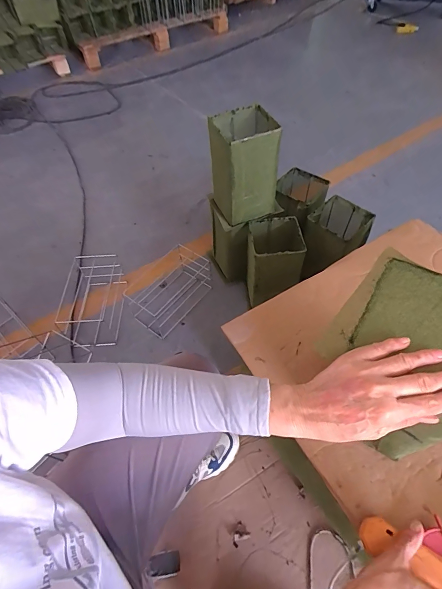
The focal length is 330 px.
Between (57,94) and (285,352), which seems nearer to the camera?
(285,352)

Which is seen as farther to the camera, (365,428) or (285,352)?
(285,352)

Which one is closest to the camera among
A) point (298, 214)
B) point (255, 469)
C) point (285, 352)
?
point (285, 352)

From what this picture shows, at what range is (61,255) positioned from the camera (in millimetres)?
1335

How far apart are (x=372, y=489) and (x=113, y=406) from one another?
15.26 inches

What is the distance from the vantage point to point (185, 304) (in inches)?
41.52

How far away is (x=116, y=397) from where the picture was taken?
0.372 metres

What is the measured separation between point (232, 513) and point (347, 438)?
565mm

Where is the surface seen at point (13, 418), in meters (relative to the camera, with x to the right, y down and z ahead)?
(-0.166, 0.099, 0.265)

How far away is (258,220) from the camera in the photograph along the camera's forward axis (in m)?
0.956

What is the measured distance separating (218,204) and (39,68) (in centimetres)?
209.1

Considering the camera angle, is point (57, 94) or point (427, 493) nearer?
point (427, 493)

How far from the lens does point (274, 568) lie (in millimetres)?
685

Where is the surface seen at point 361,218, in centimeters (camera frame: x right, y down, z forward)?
(40.9, -22.1, 96.6)

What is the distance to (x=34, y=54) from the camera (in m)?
2.170

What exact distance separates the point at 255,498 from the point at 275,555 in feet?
0.355

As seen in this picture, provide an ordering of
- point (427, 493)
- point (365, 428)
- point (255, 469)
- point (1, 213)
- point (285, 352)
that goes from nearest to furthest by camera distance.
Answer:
point (365, 428) < point (427, 493) < point (285, 352) < point (255, 469) < point (1, 213)

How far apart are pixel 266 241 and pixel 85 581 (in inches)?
33.44

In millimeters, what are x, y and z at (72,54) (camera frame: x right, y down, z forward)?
(-996, -1610, 2225)

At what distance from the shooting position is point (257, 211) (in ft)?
3.159

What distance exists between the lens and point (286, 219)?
963mm

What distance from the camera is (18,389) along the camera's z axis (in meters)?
0.277

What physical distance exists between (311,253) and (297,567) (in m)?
0.738
